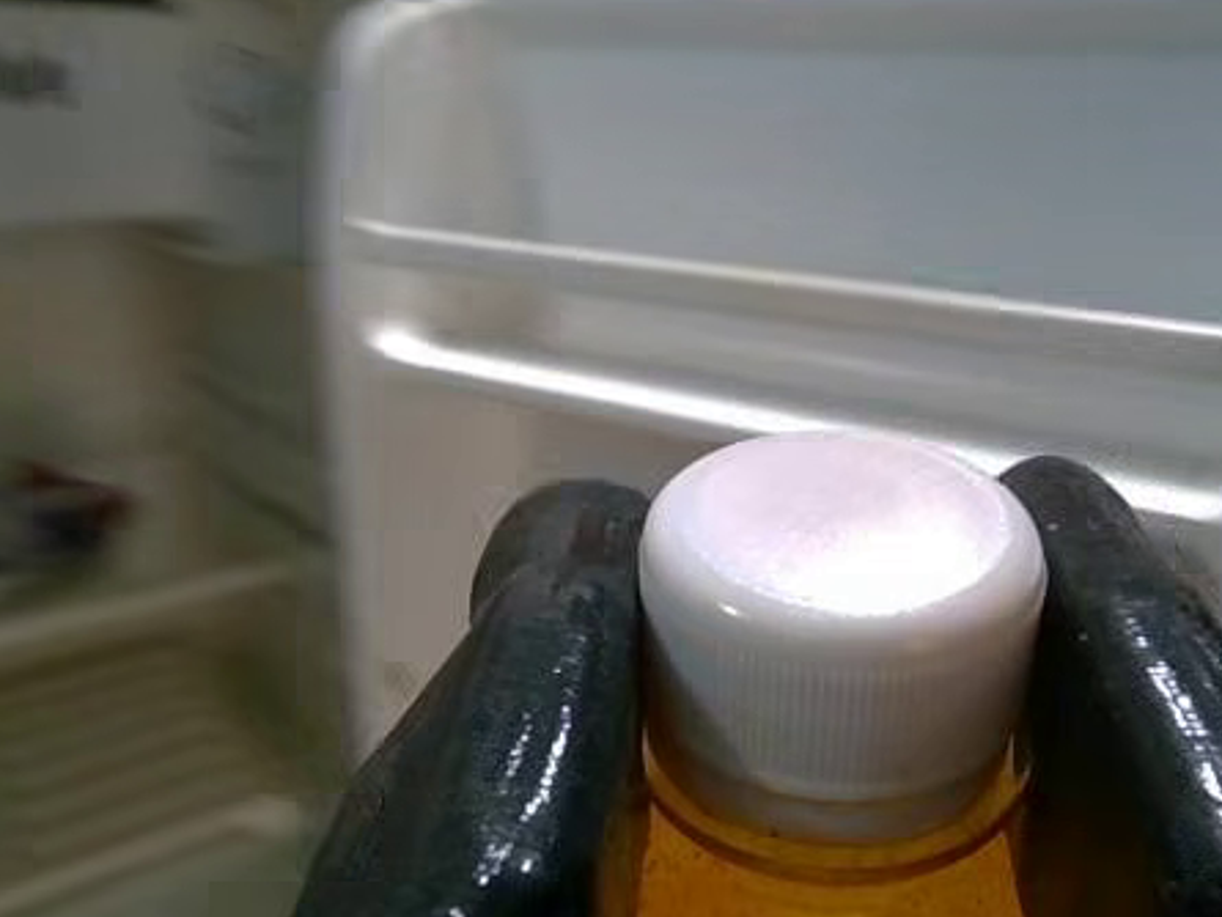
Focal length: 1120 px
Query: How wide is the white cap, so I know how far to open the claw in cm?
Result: I'd say 2.5cm.
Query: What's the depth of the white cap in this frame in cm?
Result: 7.1cm.
